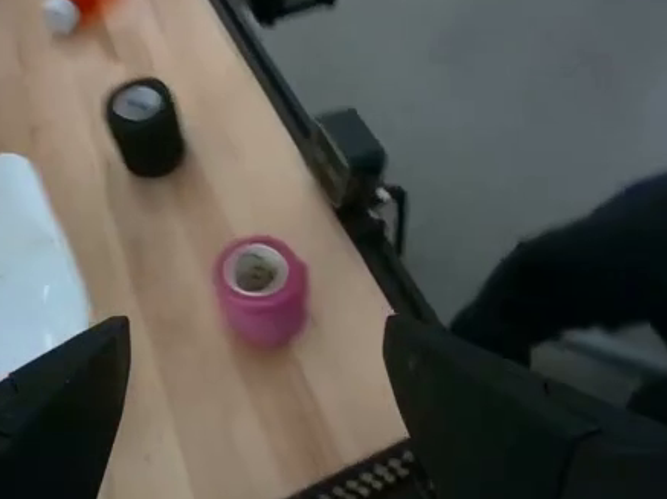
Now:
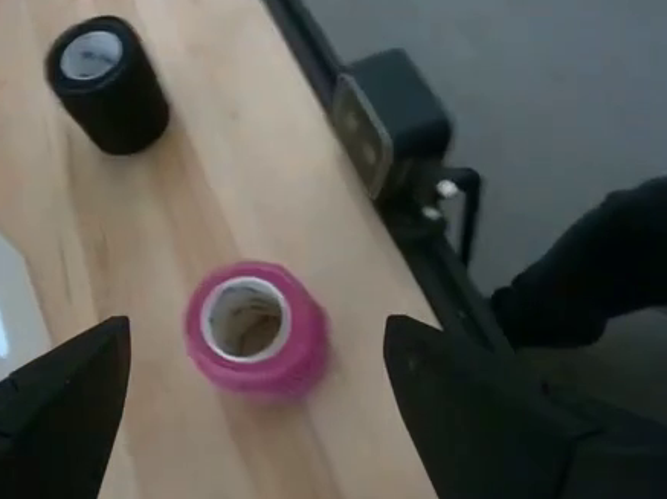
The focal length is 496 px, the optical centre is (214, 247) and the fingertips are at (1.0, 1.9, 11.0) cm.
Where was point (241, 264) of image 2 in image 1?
[254, 237]
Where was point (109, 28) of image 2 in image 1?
[151, 85]
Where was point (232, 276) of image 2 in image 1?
[248, 243]
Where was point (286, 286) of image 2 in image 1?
[285, 250]
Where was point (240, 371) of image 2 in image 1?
[252, 301]
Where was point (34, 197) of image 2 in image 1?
[80, 206]
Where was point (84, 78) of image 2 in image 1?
[134, 119]
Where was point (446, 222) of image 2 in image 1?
[384, 223]
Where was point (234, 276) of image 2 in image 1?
[249, 243]
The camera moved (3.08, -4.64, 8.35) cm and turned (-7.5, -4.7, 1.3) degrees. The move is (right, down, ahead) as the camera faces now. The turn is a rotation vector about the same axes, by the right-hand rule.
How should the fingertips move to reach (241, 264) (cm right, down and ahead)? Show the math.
Match in image 1: (254, 237)
Lens distortion: small
Corrected for the turn = (254, 237) rotated by (7.5, 4.7, -1.3) degrees = (295, 170)
Disparity in y = 170 - 264 = -94 px
Pixels from centre = 170 - 247 = -77 px
Depth = (focal length * move down - pixels from centre * move ahead) / disparity = (496 * (-4.64) - (-77) * 8.35) / (-94) = (-2301.44 - (-642.95)) / (-94) = -1658.49 / (-94) = 17.6 cm
Right of the camera = (x - centre x) * depth / focal length = (241 - 214) * 17.6 / 496 = 1.0 cm
Down from the camera = (y - centre y) * depth / focal length = (264 - 247) * 17.6 / 496 = 0.6 cm
Offset = (right, down, depth) - fingertips = (1.0, 0.6, 17.6) - (1.0, 1.9, 11.0) = (0.0, -1.3, 6.6) cm
Between the fingers? no
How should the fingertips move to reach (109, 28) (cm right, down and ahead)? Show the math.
Match in image 1: (151, 85)
Lens distortion: small
Corrected for the turn = (151, 85) rotated by (7.5, 4.7, -1.3) degrees = (185, 12)
Disparity in x = 185 - 109 = 76 px
Pixels from centre = 185 - 214 = -29 px
Depth = (focal length * move right - pixels from centre * move ahead) / disparity = (496 * 3.08 - (-29) * 8.35) / 76 = (1527.68 - (-242.15)) / 76 = 1769.83 / 76 = 23.3 cm
Right of the camera = (x - centre x) * depth / focal length = (109 - 214) * 23.3 / 496 = -4.9 cm
Down from the camera = (y - centre y) * depth / focal length = (28 - 247) * 23.3 / 496 = -10.3 cm
Offset = (right, down, depth) - fingertips = (-4.9, -10.3, 23.3) - (1.0, 1.9, 11.0) = (-5.9, -12.2, 12.3) cm
Between the fingers? no
